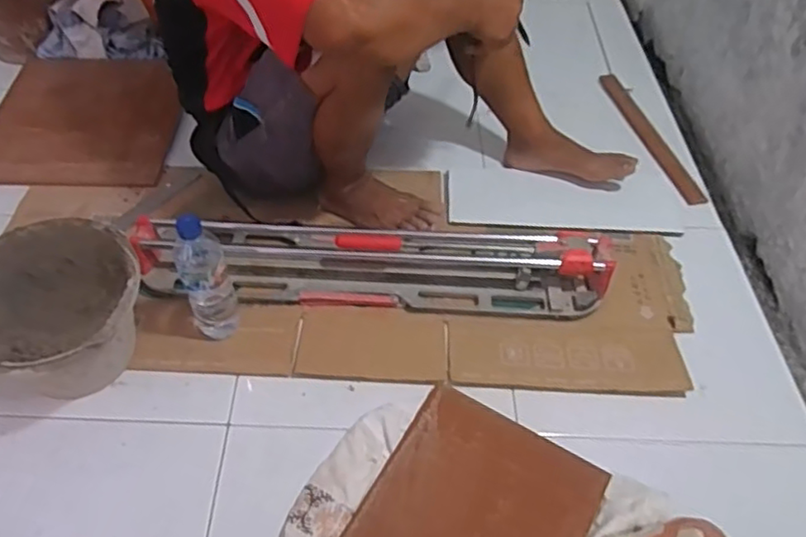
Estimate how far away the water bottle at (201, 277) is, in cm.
90.9
